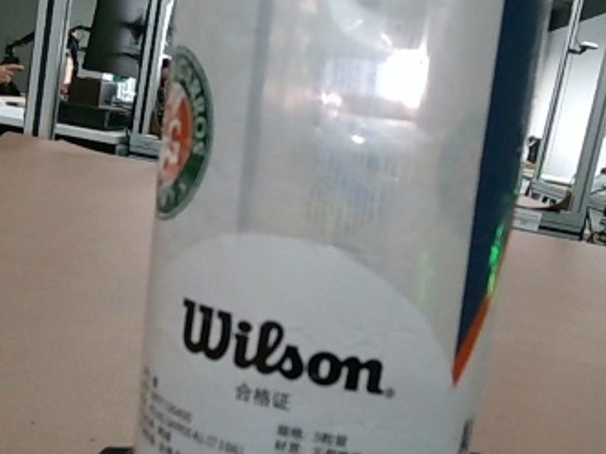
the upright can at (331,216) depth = 4.5 in
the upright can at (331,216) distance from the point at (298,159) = 0.4 in
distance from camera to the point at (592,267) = 36.4 in
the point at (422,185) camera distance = 4.5 in
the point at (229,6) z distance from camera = 4.7 in
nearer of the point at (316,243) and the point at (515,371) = The point at (316,243)
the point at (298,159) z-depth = 4.5 in
